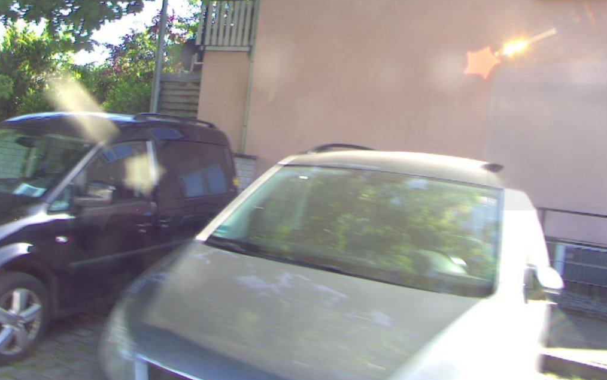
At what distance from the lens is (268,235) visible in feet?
10.8

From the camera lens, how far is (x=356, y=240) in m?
4.13

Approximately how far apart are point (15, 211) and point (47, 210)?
0.76 ft

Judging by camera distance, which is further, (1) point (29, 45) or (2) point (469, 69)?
(1) point (29, 45)

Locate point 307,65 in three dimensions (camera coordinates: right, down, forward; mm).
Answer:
(56, -2419, 12073)

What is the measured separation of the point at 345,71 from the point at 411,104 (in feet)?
4.73

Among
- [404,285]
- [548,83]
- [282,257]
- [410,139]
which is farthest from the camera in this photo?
[410,139]

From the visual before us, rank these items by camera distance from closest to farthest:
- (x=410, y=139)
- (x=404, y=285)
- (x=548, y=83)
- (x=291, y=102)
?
1. (x=404, y=285)
2. (x=548, y=83)
3. (x=410, y=139)
4. (x=291, y=102)

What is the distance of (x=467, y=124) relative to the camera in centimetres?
1102

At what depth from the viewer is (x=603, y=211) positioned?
10.3 m

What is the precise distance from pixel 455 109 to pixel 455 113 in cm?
7

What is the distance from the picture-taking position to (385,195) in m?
3.41

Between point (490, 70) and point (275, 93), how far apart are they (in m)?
4.07

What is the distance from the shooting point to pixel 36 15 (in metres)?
7.07

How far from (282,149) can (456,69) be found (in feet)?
11.8

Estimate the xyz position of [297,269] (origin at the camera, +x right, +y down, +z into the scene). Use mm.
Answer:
(-33, 361, 2830)

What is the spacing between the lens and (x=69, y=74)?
27209 mm

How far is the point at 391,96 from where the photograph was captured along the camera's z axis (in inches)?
452

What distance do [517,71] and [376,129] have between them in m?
2.53

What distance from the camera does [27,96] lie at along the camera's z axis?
27.7 metres

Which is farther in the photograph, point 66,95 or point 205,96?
point 66,95

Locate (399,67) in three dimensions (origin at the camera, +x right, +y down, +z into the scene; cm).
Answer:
(175, -221, 1144)

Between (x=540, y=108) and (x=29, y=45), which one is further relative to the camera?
(x=29, y=45)
